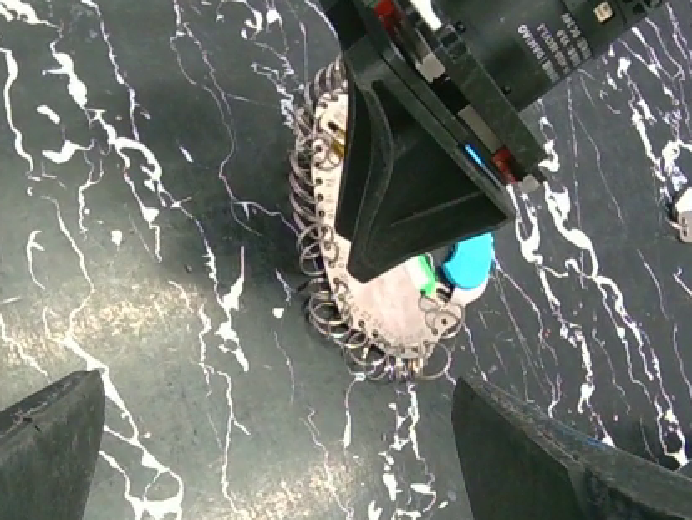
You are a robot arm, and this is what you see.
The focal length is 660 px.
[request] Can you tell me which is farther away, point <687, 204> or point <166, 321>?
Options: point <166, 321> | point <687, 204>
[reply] point <687, 204>
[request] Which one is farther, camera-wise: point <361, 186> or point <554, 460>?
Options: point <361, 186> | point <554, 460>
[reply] point <361, 186>
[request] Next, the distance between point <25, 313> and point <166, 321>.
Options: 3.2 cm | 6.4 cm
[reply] 6.4 cm
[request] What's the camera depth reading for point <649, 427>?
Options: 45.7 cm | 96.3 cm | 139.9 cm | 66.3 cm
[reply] 45.7 cm
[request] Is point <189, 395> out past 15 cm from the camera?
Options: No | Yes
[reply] Yes
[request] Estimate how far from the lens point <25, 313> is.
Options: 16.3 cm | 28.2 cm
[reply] 28.2 cm
